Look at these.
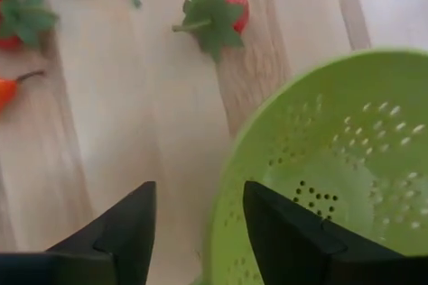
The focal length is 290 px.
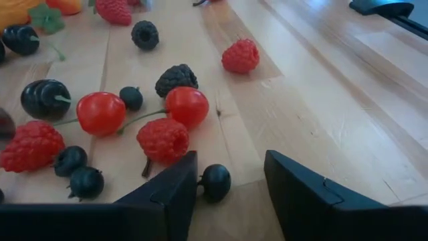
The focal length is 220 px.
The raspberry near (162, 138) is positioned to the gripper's left.
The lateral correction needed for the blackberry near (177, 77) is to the left.
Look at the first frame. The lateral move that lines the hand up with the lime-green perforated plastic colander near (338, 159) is 8.0 cm right.
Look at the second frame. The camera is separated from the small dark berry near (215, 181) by 9.5 cm.
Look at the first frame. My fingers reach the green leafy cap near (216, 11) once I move 0.9 cm right, 6.8 cm up and 6.5 cm forward.
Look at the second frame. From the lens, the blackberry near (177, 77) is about 13.1 cm away.
